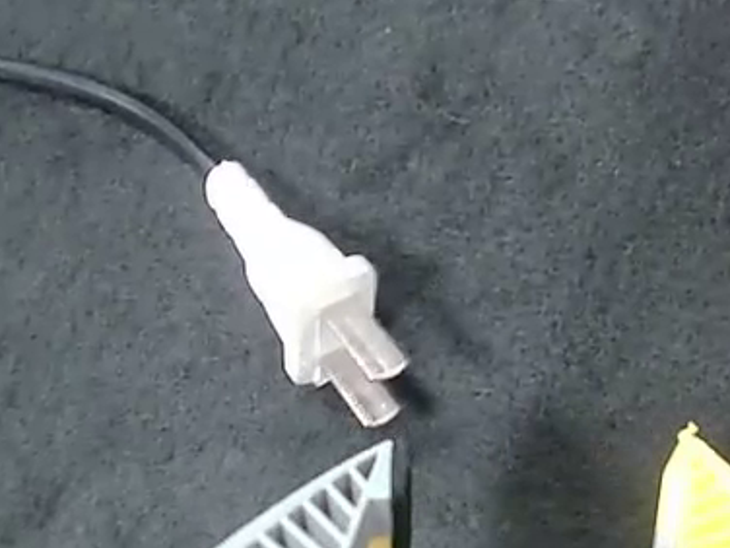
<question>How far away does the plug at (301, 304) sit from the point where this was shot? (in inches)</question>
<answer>It's roughly 5.4 inches from the lens.</answer>
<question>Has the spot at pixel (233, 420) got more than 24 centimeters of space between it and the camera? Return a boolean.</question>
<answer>false</answer>
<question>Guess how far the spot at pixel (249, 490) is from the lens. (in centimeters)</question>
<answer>That's 15.4 centimeters.</answer>
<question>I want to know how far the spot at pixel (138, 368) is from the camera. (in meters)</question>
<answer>0.167 meters.</answer>
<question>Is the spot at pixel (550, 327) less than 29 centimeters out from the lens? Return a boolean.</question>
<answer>true</answer>
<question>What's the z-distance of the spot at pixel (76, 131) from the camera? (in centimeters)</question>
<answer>18.2 centimeters or so.</answer>
